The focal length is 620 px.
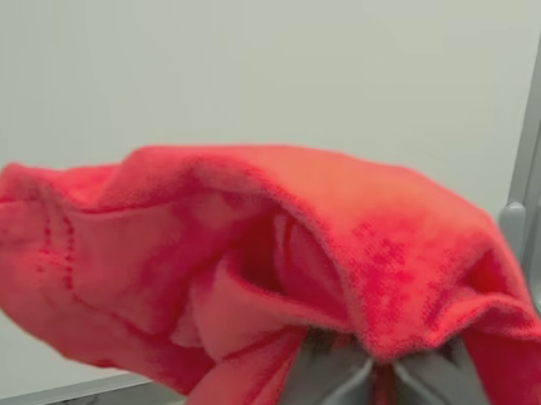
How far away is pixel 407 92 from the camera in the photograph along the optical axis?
0.678m

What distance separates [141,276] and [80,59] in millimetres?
496

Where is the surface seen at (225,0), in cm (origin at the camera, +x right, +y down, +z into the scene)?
(-3.8, -18.4, 58.2)

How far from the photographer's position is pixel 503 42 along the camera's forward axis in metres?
0.689

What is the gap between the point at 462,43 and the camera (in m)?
0.673

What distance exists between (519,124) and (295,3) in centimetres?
33.4

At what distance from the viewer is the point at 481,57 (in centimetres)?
68.8

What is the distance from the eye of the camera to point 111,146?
608 millimetres

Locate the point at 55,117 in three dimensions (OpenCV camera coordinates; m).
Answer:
(-0.187, -0.075, 0.583)

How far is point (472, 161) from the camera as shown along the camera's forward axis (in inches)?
29.40

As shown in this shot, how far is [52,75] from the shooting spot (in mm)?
568

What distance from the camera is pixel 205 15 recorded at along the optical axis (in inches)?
22.94

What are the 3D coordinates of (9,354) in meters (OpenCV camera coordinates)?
(-0.266, 0.158, 0.668)

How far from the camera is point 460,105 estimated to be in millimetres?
707
